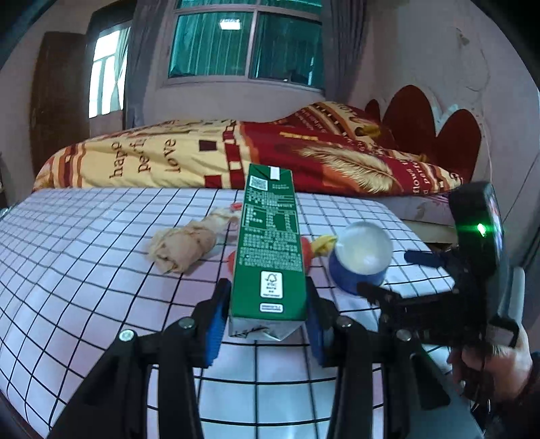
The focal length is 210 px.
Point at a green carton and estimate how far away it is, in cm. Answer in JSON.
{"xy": [268, 257], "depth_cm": 11.0}
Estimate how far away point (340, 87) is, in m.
1.506
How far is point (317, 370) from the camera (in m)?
0.146
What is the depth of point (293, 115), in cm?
153.1
